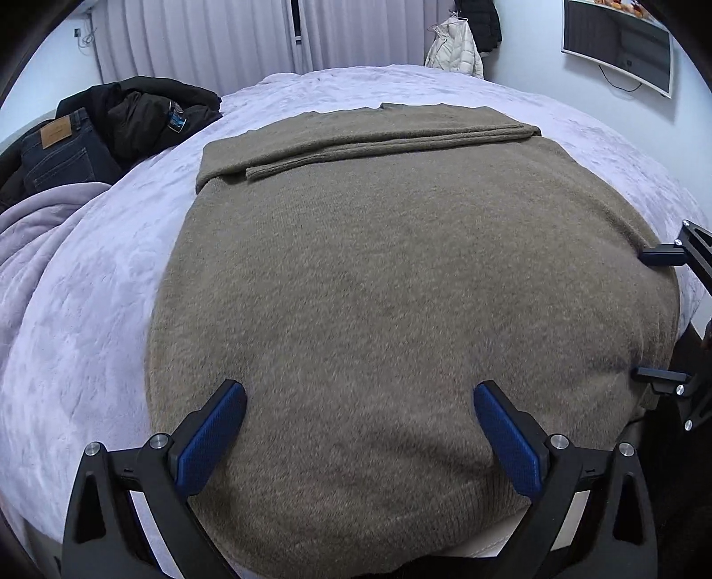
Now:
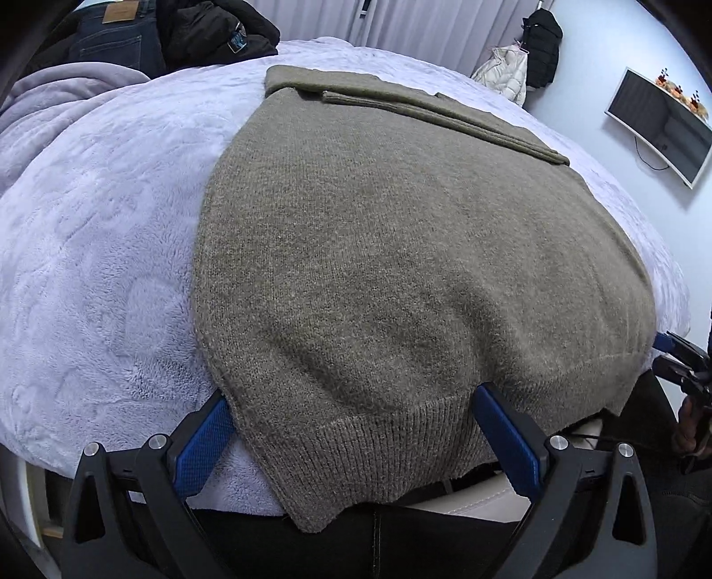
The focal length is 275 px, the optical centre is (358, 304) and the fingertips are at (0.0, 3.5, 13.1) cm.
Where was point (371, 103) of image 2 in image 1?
[297, 162]
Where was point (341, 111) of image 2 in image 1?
[267, 187]
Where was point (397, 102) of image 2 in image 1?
[324, 148]
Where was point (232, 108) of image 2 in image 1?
[163, 230]
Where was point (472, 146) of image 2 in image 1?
[418, 167]
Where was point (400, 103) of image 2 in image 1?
[328, 147]
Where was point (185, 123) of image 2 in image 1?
[123, 271]
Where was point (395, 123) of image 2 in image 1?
[325, 177]
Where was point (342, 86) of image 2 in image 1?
[264, 154]
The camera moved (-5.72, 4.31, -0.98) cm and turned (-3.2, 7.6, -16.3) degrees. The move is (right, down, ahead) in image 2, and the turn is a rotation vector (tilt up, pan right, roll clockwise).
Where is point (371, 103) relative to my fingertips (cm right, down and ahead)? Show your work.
Match in image 1: (297, 162)
Lens distortion: too large to triangulate
Estimated depth ~ 22.2 cm
Right of the camera ~ 1.4 cm
Down from the camera ~ -20.1 cm
From the fingertips = (right, down, depth) - fingertips = (1.4, -20.1, 22.2) - (0.0, 3.5, 13.1) = (1.4, -23.6, 9.1) cm
Between the fingers? no
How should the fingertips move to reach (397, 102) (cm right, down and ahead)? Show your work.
Match in image 1: (324, 148)
Lens distortion: too large to triangulate
Estimated depth ~ 22.8 cm
Right of the camera ~ 4.1 cm
Down from the camera ~ -21.1 cm
From the fingertips = (right, down, depth) - fingertips = (4.1, -21.1, 22.8) - (0.0, 3.5, 13.1) = (4.1, -24.6, 9.7) cm
Between the fingers? no
